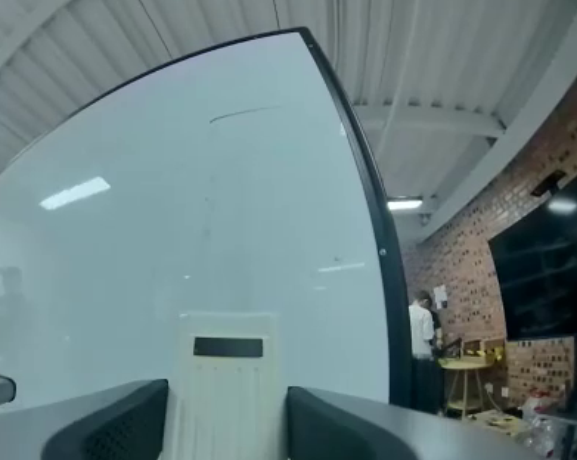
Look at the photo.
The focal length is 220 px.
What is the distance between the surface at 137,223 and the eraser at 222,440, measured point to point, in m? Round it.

0.23

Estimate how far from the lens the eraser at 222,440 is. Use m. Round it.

0.06

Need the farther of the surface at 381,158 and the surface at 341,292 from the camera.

surface at 381,158

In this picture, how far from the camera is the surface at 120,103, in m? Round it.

0.32

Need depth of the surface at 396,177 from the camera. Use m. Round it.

2.37

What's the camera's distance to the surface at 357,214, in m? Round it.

0.20

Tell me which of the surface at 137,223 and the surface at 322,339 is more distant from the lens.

surface at 137,223

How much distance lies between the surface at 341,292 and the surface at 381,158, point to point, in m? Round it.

2.23

